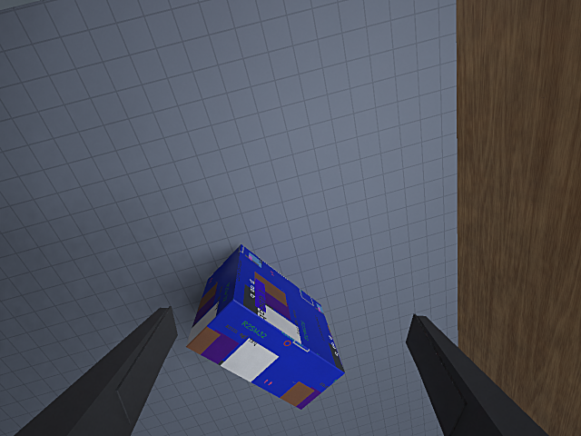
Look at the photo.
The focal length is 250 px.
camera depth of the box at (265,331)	0.209 m
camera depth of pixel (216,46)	0.222 m
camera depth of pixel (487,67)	0.495 m
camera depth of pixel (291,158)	0.263 m
